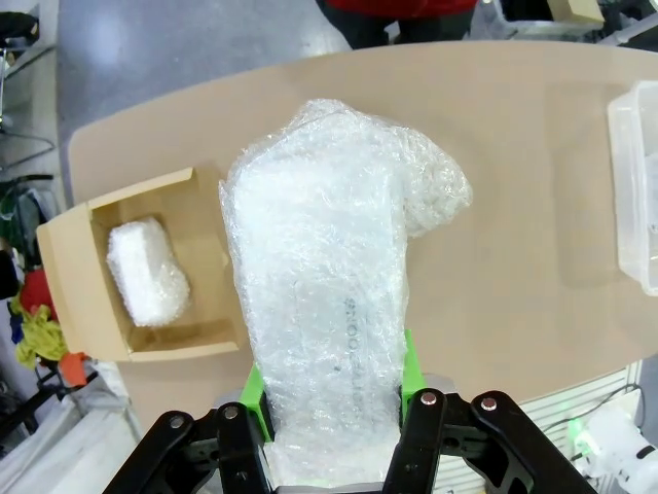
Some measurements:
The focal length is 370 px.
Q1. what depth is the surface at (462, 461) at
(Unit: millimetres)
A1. Roughly 750 millimetres.

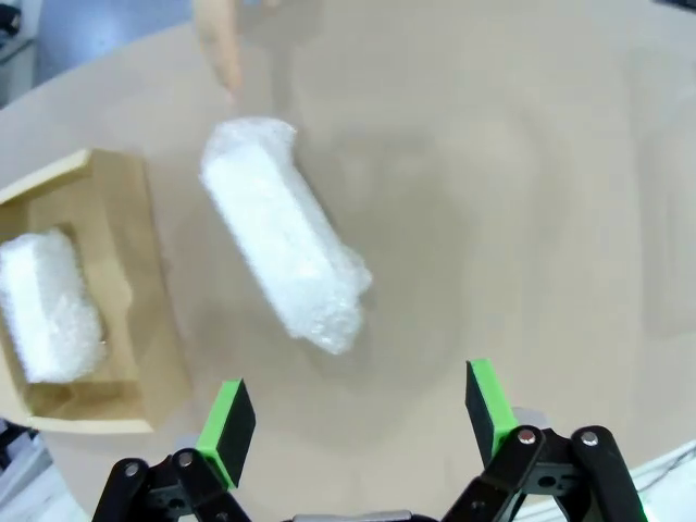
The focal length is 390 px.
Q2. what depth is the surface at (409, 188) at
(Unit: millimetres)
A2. Roughly 340 millimetres.

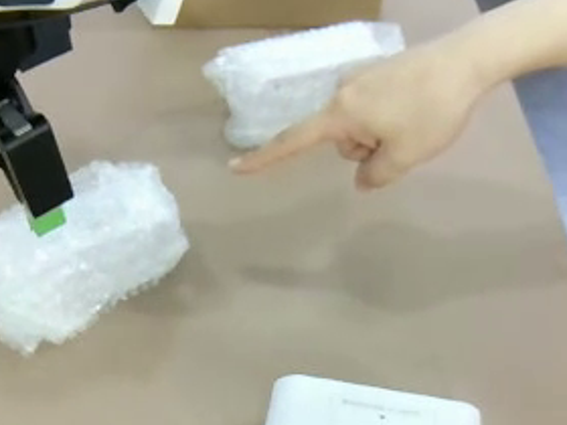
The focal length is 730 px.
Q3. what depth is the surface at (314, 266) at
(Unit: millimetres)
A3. Roughly 580 millimetres.

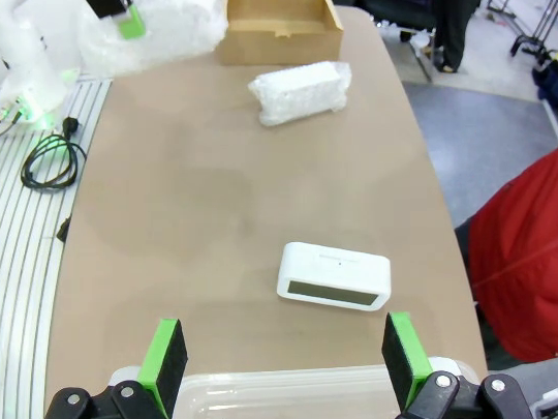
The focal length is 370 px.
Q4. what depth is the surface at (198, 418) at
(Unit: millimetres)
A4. Roughly 394 millimetres.

